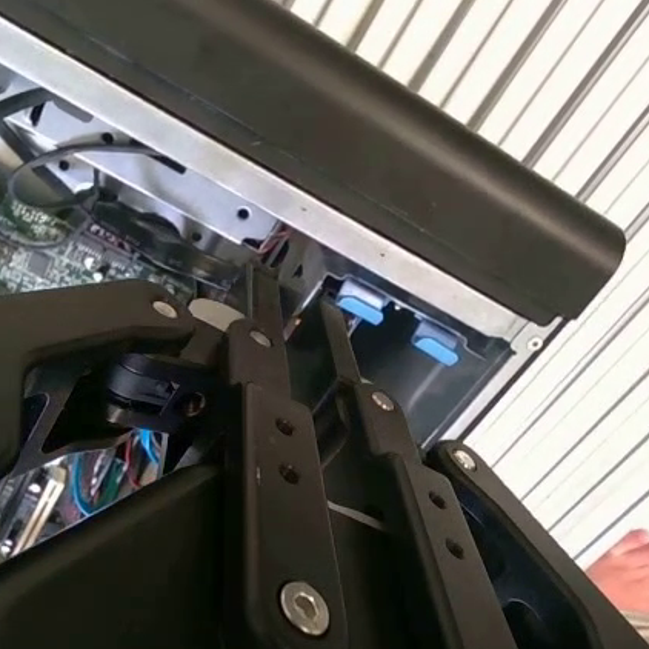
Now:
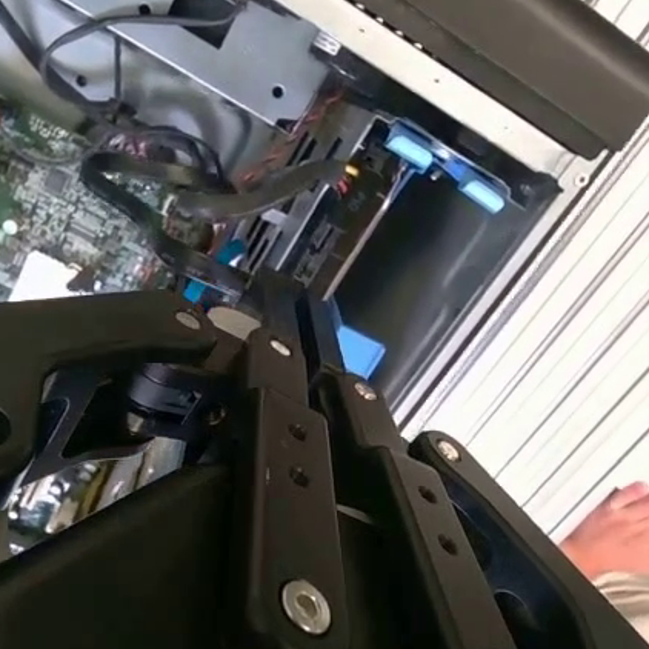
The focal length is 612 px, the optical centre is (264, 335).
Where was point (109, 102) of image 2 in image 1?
[89, 190]
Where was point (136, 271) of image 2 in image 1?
hidden
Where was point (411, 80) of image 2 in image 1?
[356, 254]
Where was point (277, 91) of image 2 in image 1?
[243, 212]
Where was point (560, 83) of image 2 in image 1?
[511, 258]
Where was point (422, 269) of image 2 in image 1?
[391, 382]
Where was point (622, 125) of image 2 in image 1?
[575, 297]
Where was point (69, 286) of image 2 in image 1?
hidden
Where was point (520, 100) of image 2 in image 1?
[470, 273]
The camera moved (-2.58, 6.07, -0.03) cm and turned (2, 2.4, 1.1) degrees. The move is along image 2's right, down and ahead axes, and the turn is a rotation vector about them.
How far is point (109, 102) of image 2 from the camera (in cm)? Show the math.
In image 1: (89, 190)
Lens distortion: small
Corrected for the turn = (89, 190) rotated by (-2, -2.4, -1.1) degrees = (60, 214)
Parallax in y = 214 − 102 = 112 px
Pixels from centre = 214 − 335 = -121 px
Depth = (focal length × move down − pixels from centre × move ahead) ÷ parallax = (612 × 6.07 − (-121) × (-0.03)) ÷ 112 = (3714.84 − 3.63) ÷ 112 = 3711.21 ÷ 112 = 33.1 cm
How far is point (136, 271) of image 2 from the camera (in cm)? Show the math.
In image 1: hidden, so can't triangulate
Estimated depth ≈ 36.7 cm
